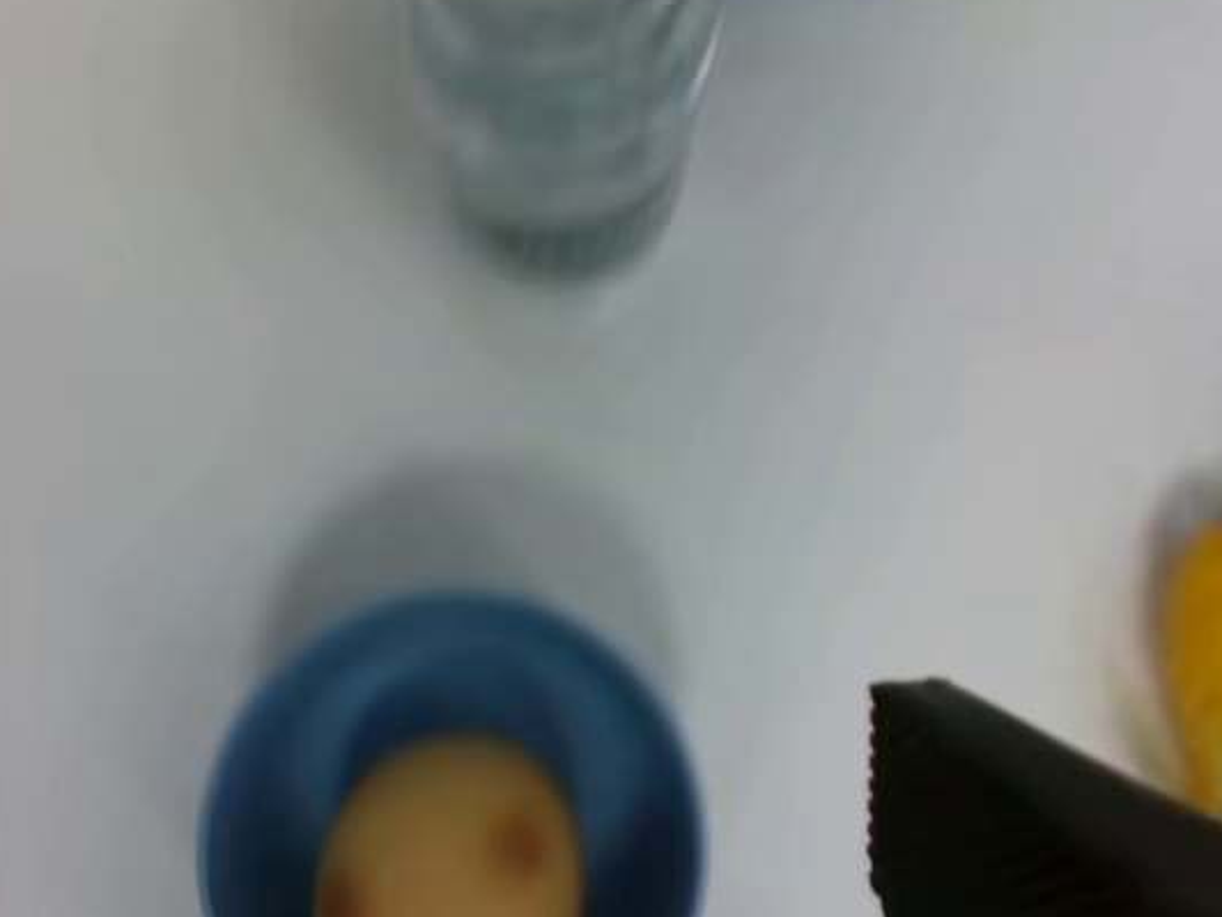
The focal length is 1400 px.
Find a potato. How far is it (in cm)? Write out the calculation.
Position in the image: (451, 883)
Edges: (315, 884), (582, 884)
Size in the image = 582 - 315 = 267 px
Real size ≈ 6.3 cm
Distance from the camera = focal length × real size / size in the image = 1400 × 6.3 / 267 = 33.0 cm
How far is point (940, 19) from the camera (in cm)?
38.5
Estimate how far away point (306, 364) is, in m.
0.400
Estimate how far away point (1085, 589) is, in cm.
36.3
